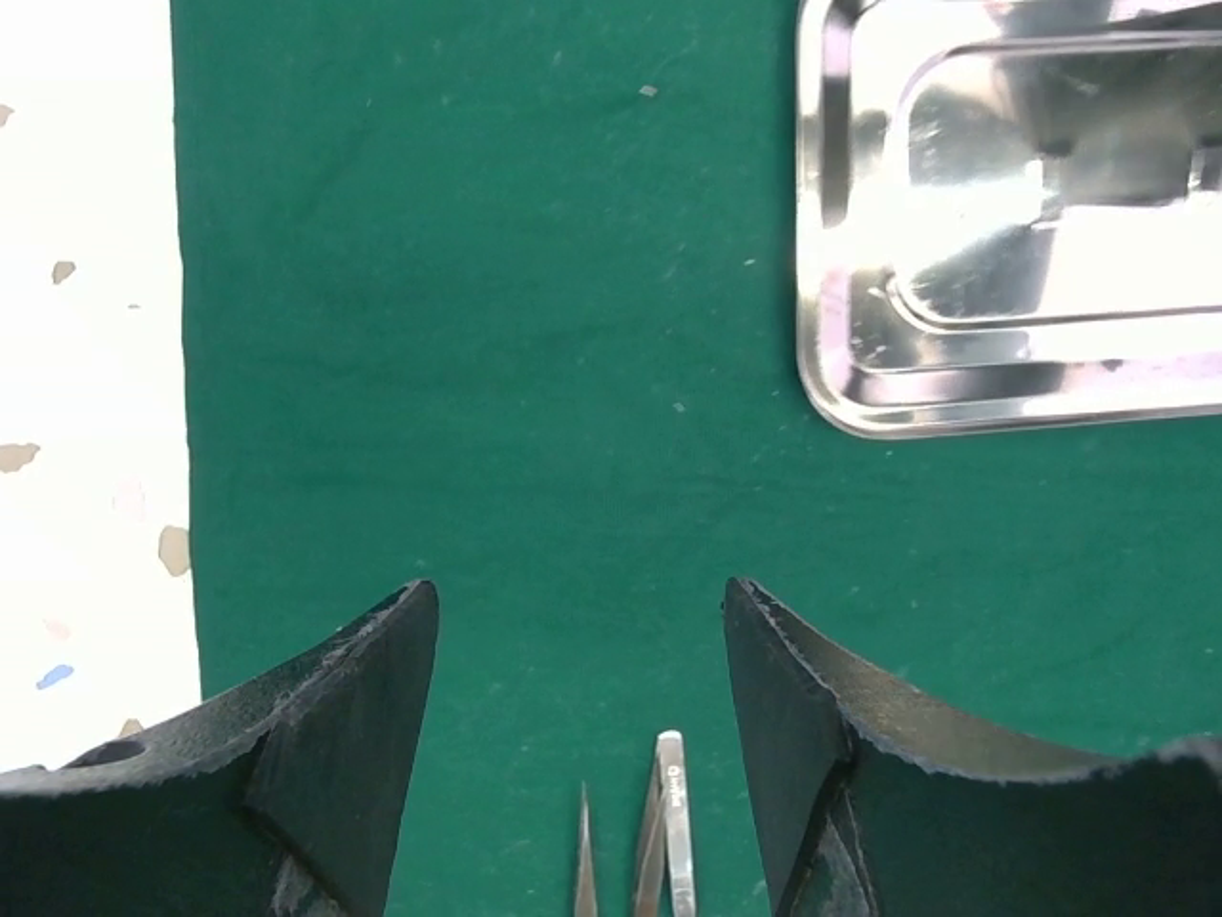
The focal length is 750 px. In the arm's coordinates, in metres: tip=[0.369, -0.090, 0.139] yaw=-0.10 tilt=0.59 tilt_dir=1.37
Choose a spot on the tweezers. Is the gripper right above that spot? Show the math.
Tweezers: pixel (663, 845)
Going straight down, the gripper lands at: (571, 448)
Error right in the picture ~ 0.037 m
Error up in the picture ~ -0.173 m
Picture right, in the arm's axes = (cos(yaw), sin(yaw)) = (cos(-0.10), sin(-0.10)) = (0.995, -0.100)
Picture up, in the arm's axes = (-sin(yaw), cos(yaw)) = (0.100, 0.995)
Move = error right * picture right + error up * picture up = 0.037 * (0.995, -0.100) + (-0.173) * (0.100, 0.995) = (0.020, -0.176) m
New position = tip + move = (0.369, -0.090) + (0.020, -0.176) = (0.389, -0.266) m
Length of the move = sqrt(0.020**2 + (-0.176)**2) = 0.177 m
Lined up (within 0.02 m)? 0.177 >= 0.02, so no
